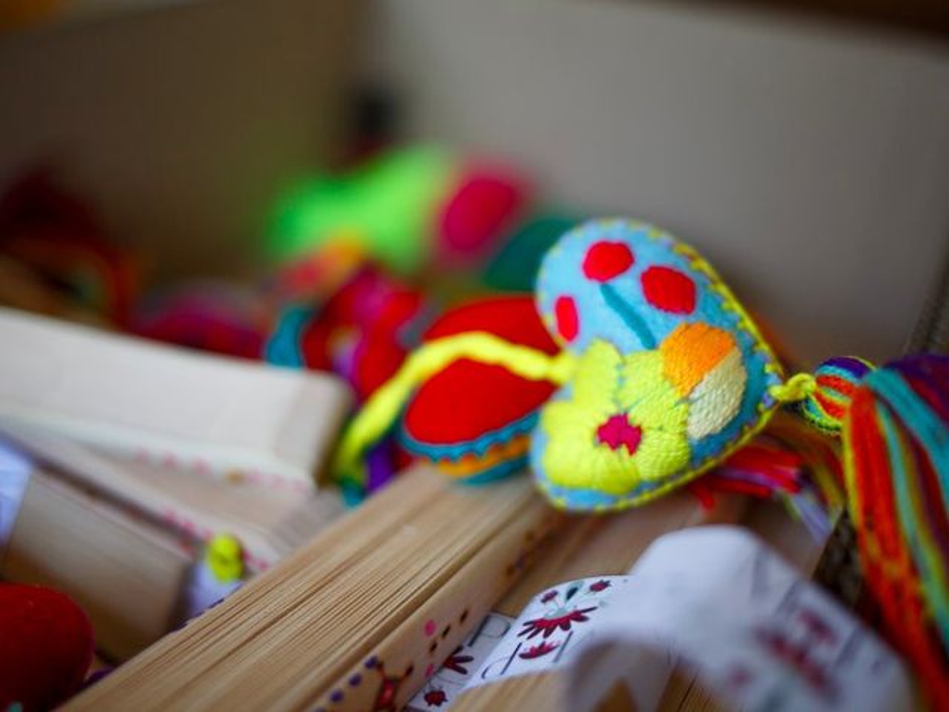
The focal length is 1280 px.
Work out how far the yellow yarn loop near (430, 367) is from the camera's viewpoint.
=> I'd estimate 26.3 centimeters.
